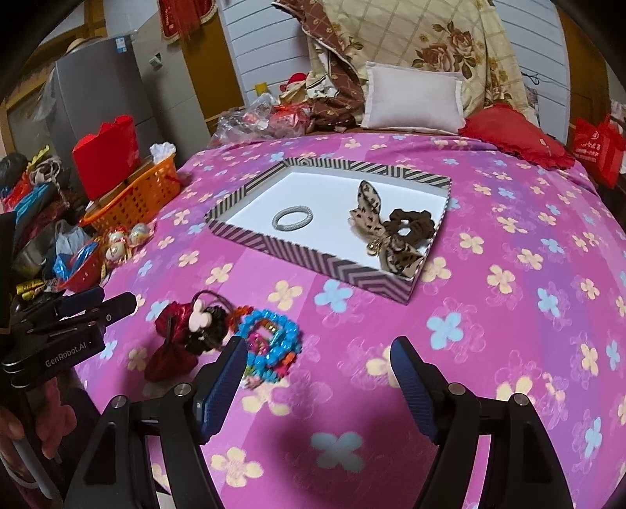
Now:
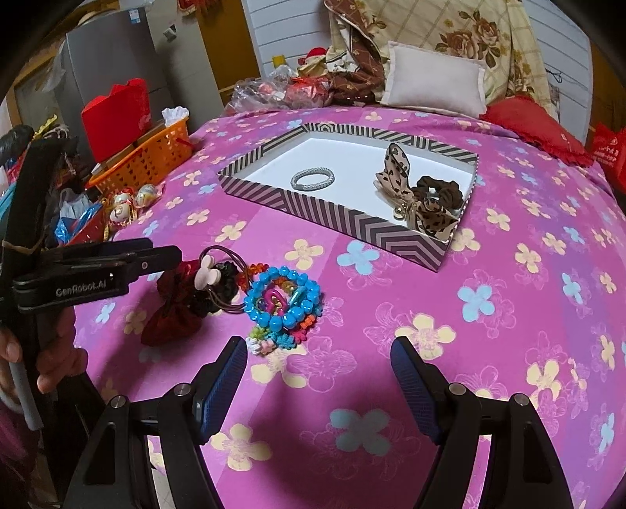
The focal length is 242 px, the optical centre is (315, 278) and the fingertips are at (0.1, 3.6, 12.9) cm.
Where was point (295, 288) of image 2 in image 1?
[276, 330]
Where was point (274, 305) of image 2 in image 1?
[258, 346]
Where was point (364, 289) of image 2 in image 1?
[338, 326]
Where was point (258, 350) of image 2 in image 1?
[247, 385]
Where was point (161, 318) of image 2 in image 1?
[161, 357]
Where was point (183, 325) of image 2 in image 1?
[181, 363]
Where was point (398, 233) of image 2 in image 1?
[367, 273]
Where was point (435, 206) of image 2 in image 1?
[401, 244]
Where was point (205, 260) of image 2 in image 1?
[197, 304]
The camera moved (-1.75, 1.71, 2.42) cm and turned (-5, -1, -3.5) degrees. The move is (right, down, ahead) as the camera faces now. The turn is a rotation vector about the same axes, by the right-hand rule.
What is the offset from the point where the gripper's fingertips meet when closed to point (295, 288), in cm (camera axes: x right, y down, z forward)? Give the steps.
In image 1: (276, 330)
Lens distortion: small
Without the rotation = (276, 330) rotated by (5, 1, 3.5) degrees = (278, 306)
Shift in y = 306 - 288 = 18 px
Pixels from centre = 306 - 278 = 28 px
Depth = (focal length × move down - pixels from centre × move ahead) / shift = (242 × 1.71 - 28 × 2.42) / 18 = (413.82 - 67.76) / 18 = 346.06 / 18 = 19.2 cm
Right of the camera = (x - centre x) × depth / focal length = (295 - 315) × 19.2 / 242 = -1.6 cm
Down from the camera = (y - centre y) × depth / focal length = (288 - 278) × 19.2 / 242 = 0.8 cm
Offset = (right, down, depth) - fingertips = (-1.6, 0.8, 19.2) - (0.1, 3.6, 12.9) = (-1.7, -2.8, 6.3) cm
Would closing now pinch that exact spot? no
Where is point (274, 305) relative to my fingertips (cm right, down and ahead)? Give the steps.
In image 1: (258, 346)
Lens distortion: too large to triangulate
Depth by eye ≈ 17.2 cm
Right of the camera = (x - centre x) × depth / focal length = (274 - 315) × 17.2 / 242 = -2.9 cm
Down from the camera = (y - centre y) × depth / focal length = (305 - 278) × 17.2 / 242 = 1.9 cm
Offset = (right, down, depth) - fingertips = (-2.9, 1.9, 17.2) - (0.1, 3.6, 12.9) = (-3.0, -1.7, 4.3) cm
Would closing now pinch that exact spot? no
